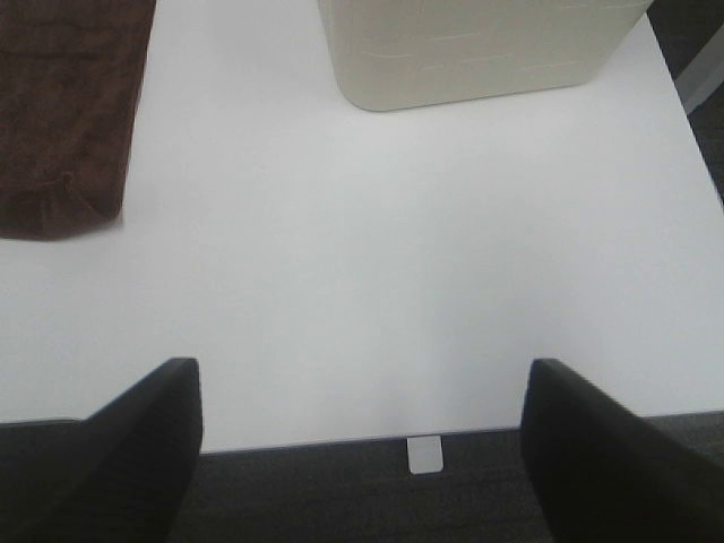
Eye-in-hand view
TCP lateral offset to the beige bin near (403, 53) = Right 3 centimeters.
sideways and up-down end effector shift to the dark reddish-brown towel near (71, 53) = Left 21 centimeters, then up 6 centimeters.
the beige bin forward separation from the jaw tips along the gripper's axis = 28 centimeters.
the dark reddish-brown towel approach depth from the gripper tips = 36 centimeters.
